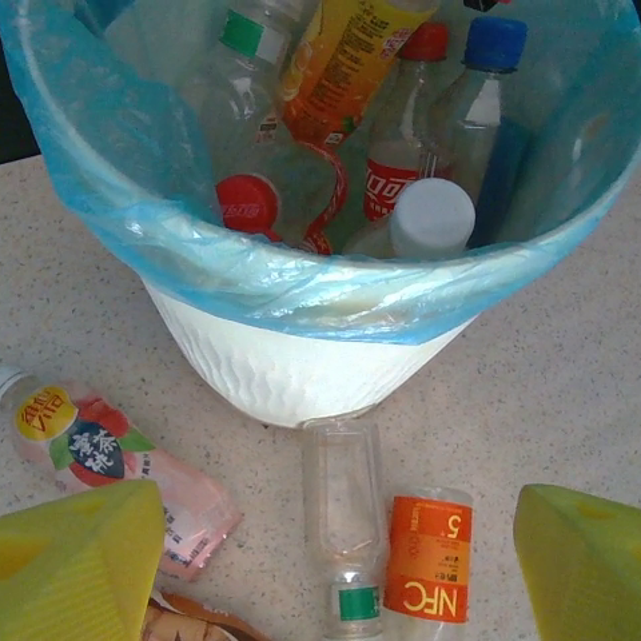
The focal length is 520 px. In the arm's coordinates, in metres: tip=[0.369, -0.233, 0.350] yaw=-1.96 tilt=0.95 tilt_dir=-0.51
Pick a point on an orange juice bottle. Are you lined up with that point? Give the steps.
Orange juice bottle: at (351, 40)
Going straight down, the gripper lands at: (265, 562)
Offset right in the picture ~ 0.022 m
Offset up in the picture ~ 0.264 m
Picture right, in the arm's axes = (cos(yaw), sin(yaw)) = (cos(-1.96), sin(-1.96)) = (-0.379, -0.925)
Picture up, in the arm's axes = (-sin(yaw), cos(yaw)) = (0.925, -0.379)
Move = offset right * picture right + offset up * picture up = 0.022 * (-0.379, -0.925) + 0.264 * (0.925, -0.379) = (0.236, -0.120) m
Goal = tip + move = (0.369, -0.233) + (0.236, -0.120) = (0.605, -0.353) m
Distance to move = sqrt(0.236**2 + (-0.120)**2) = 0.265 m
Lined up (within 0.02 m)? 0.265 >= 0.02, so no
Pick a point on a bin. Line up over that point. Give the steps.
Bin: at (298, 334)
Going straight down, the gripper lands at: (265, 562)
Offset right in the picture ~ -0.002 m
Offset up in the picture ~ 0.069 m
Picture right, in the arm's axes = (cos(yaw), sin(yaw)) = (cos(-1.96), sin(-1.96)) = (-0.379, -0.925)
Picture up, in the arm's axes = (-sin(yaw), cos(yaw)) = (0.925, -0.379)
Move = offset right * picture right + offset up * picture up = -0.002 * (-0.379, -0.925) + 0.069 * (0.925, -0.379) = (0.065, -0.024) m
Goal = tip + move = (0.369, -0.233) + (0.065, -0.024) = (0.434, -0.257) m
Distance to move = sqrt(0.065**2 + (-0.024)**2) = 0.069 m
Lined up before moving (within 0.02 m)? 0.069 >= 0.02, so no
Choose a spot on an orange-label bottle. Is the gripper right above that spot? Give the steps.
Orange-label bottle: at (432, 530)
Going straight down, the gripper lands at: (265, 562)
Offset right in the picture ~ 0.111 m
Offset up in the picture ~ 0.020 m
Picture right, in the arm's axes = (cos(yaw), sin(yaw)) = (cos(-1.96), sin(-1.96)) = (-0.379, -0.925)
Picture up, in the arm's axes = (-sin(yaw), cos(yaw)) = (0.925, -0.379)
Move = offset right * picture right + offset up * picture up = 0.111 * (-0.379, -0.925) + 0.020 * (0.925, -0.379) = (-0.024, -0.110) m
Goal = tip + move = (0.369, -0.233) + (-0.024, -0.110) = (0.345, -0.343) m
Distance to move = sqrt((-0.024)**2 + (-0.110)**2) = 0.113 m
Lined up (within 0.02 m)? 0.113 >= 0.02, so no
